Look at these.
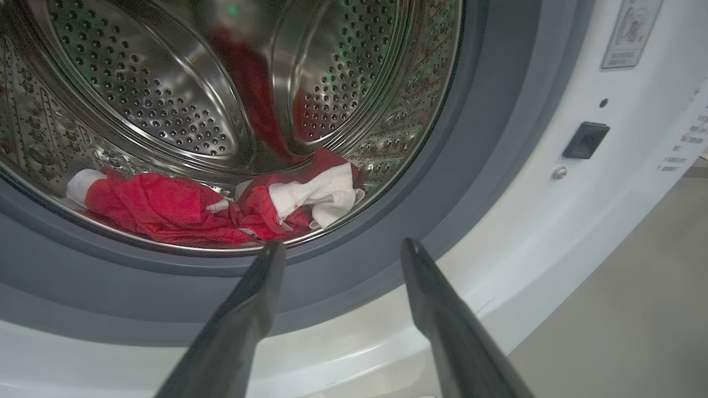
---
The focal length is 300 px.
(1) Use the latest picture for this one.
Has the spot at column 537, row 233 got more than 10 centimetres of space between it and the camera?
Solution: Yes
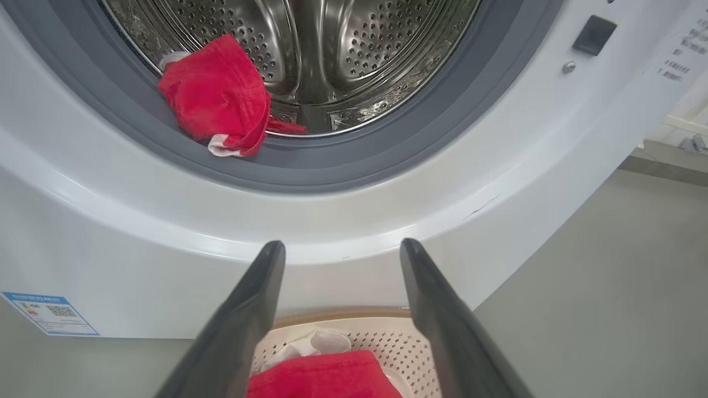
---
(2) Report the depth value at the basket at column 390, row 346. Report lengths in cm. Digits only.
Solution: 42.8
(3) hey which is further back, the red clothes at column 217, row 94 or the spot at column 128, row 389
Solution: spot at column 128, row 389
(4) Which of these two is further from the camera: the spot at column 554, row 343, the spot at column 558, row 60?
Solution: spot at column 554, row 343
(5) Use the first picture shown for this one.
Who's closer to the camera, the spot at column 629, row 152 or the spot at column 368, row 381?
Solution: spot at column 629, row 152
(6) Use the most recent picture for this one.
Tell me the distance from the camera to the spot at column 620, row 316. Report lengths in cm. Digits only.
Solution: 63.1
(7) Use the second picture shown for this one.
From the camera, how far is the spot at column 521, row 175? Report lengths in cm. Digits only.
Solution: 26.1
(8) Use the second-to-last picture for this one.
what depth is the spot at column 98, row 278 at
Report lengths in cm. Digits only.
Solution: 19.9
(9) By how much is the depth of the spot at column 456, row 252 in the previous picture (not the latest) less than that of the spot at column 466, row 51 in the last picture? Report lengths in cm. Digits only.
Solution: 3.3
